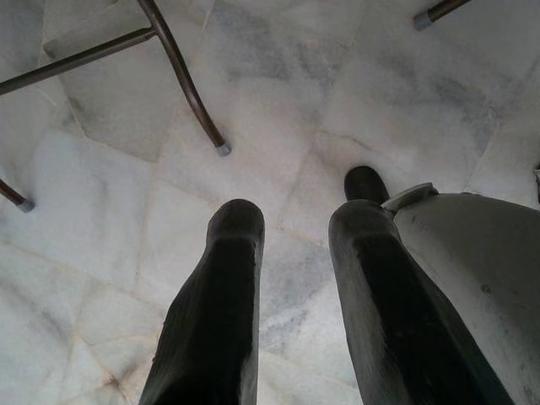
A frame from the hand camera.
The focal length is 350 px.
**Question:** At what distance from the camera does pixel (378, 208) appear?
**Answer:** 90 millimeters

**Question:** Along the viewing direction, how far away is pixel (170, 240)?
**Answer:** 663 millimeters

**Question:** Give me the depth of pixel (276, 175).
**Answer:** 617 millimeters

